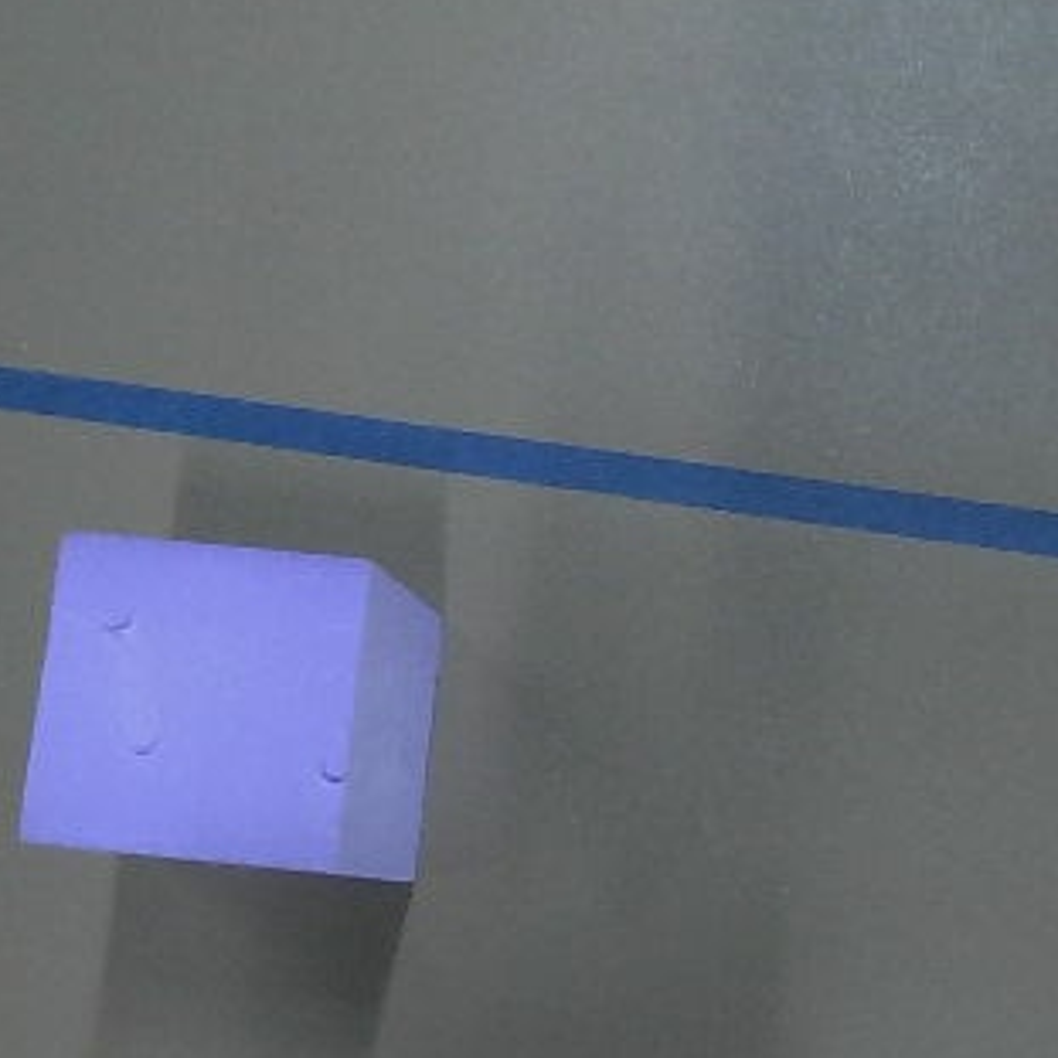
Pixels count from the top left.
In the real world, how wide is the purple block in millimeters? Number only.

80

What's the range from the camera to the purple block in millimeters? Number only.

297

